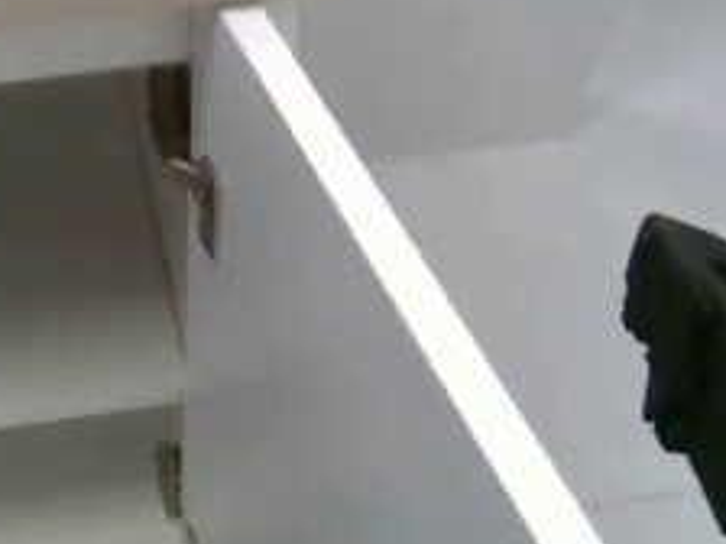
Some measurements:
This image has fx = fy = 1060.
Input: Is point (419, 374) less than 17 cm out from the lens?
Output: no
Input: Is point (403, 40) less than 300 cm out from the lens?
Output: yes
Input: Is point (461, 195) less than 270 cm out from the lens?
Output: yes
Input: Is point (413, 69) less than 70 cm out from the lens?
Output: no
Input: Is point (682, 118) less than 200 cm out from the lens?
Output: yes
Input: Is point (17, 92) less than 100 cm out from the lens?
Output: yes
